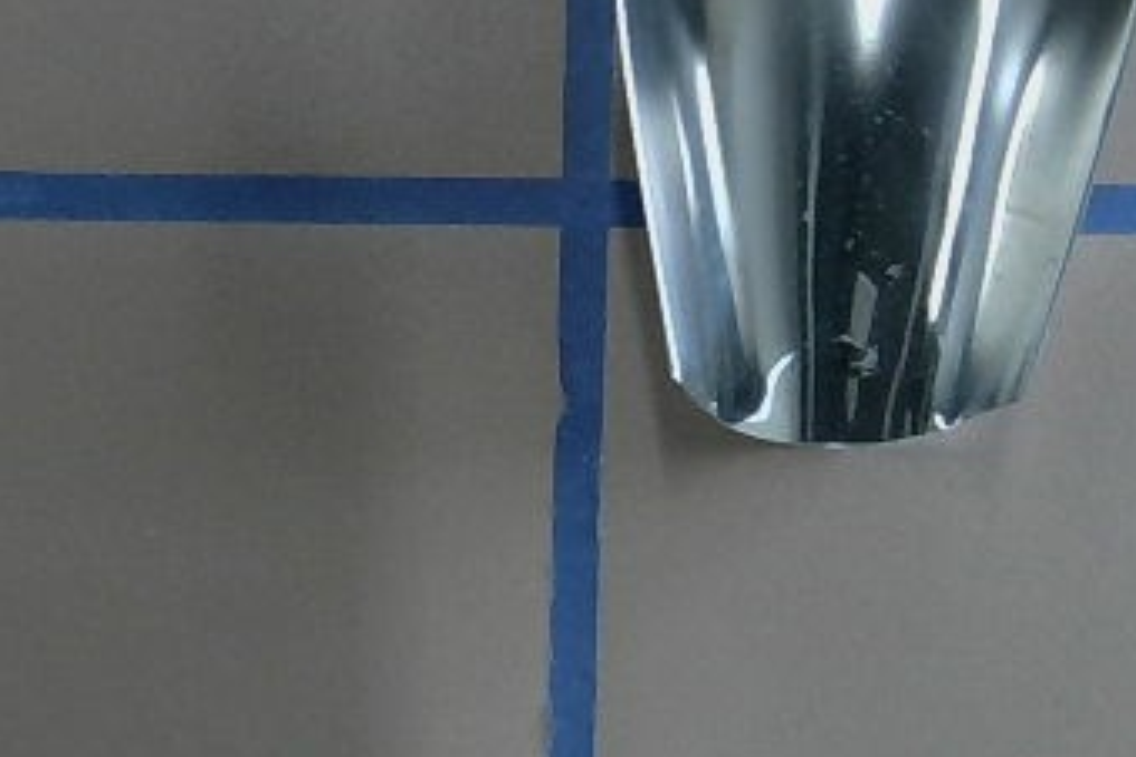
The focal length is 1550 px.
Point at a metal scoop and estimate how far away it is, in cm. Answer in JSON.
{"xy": [882, 51], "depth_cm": 28.8}
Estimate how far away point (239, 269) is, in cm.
32.5
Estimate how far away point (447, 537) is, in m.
0.324
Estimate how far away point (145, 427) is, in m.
0.326
